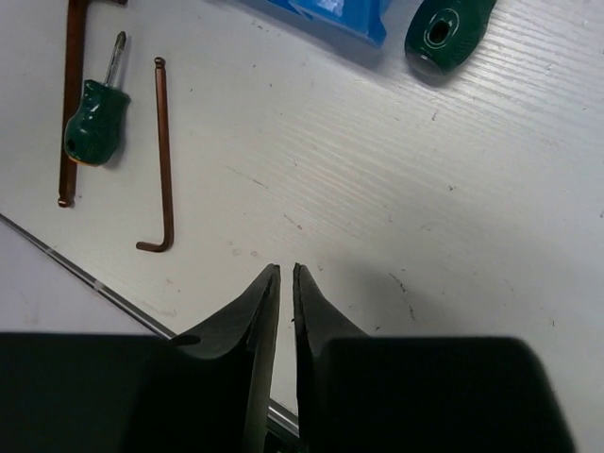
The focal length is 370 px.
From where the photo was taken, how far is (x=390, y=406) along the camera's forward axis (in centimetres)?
3.0

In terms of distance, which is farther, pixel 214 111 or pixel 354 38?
pixel 214 111

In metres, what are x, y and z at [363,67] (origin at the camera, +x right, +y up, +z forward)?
(0.036, 0.095, 0.213)

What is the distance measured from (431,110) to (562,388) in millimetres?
181

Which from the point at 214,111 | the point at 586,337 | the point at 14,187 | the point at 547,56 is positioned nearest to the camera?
the point at 547,56

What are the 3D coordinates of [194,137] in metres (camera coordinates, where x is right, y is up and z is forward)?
(-0.077, 0.068, 0.263)

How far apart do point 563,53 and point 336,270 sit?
170 millimetres

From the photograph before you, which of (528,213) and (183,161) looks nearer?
(528,213)

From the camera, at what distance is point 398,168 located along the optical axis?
220 millimetres

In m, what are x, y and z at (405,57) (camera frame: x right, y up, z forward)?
(0.057, 0.097, 0.204)

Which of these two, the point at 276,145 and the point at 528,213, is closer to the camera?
the point at 528,213

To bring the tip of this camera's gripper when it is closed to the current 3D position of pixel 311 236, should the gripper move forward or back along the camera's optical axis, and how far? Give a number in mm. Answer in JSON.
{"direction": "forward", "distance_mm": 101}

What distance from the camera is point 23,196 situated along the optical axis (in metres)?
0.343

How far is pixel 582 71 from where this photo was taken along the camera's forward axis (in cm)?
17.9

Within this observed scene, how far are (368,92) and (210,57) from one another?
4.30 inches

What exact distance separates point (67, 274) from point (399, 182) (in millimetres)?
313

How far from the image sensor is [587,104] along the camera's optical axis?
18.1cm

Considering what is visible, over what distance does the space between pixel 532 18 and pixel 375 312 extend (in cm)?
18.5

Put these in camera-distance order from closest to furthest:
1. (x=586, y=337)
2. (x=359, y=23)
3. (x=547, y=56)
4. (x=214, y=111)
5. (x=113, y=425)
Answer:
(x=113, y=425), (x=359, y=23), (x=547, y=56), (x=586, y=337), (x=214, y=111)

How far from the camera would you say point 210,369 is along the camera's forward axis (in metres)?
0.043

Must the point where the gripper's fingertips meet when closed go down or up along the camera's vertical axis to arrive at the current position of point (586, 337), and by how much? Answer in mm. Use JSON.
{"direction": "down", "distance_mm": 43}

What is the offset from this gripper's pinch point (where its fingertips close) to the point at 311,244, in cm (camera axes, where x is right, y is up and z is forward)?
(1.3, 0.8, 10.2)

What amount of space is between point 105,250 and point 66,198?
0.178 feet

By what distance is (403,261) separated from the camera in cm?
23.3

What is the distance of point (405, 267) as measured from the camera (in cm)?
23.3

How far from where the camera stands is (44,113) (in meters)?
0.308

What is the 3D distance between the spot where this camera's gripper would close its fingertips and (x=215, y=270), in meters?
0.150
